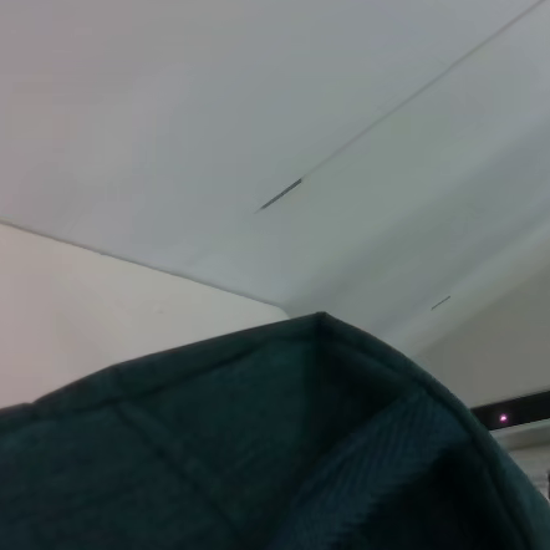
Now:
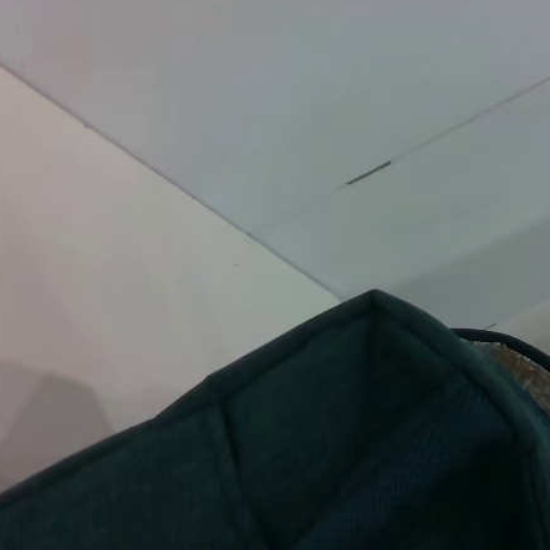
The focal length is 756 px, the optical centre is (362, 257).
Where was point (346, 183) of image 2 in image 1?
[261, 208]
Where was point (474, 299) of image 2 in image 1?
[422, 279]
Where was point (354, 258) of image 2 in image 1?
[289, 270]
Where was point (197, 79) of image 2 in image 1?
[76, 149]
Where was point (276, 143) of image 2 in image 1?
[178, 189]
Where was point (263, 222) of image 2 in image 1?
[185, 260]
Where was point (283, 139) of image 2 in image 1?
[184, 184]
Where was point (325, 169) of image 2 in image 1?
[236, 201]
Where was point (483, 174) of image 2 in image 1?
[400, 171]
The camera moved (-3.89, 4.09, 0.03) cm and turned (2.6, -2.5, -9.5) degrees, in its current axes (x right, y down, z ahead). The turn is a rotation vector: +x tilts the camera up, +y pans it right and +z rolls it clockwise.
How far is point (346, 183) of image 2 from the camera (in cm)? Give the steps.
Match in image 1: (261, 208)
Lens distortion: small
Without the rotation = (261, 208) rotated by (-2.6, 2.5, 9.5) degrees = (301, 229)
Disparity in y = 229 - 183 = 46 px
Pixels from centre = 229 - 257 = -28 px
Depth = (focal length * move down - pixels from centre * move ahead) / disparity = (756 * 4.09 - (-28) * 0.03) / 46 = (3092.04 - (-0.84)) / 46 = 3092.88 / 46 = 67.2 cm
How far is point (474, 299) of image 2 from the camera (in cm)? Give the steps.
Match in image 1: (422, 279)
Lens distortion: small
Without the rotation = (422, 279) rotated by (-2.6, 2.5, 9.5) degrees = (448, 326)
Disparity in y = 326 - 299 = 27 px
Pixels from centre = 326 - 257 = 69 px
Depth = (focal length * move down - pixels from centre * move ahead) / disparity = (756 * 4.09 - 69 * 0.03) / 27 = (3092.04 - 2.07) / 27 = 3089.97 / 27 = 114.4 cm
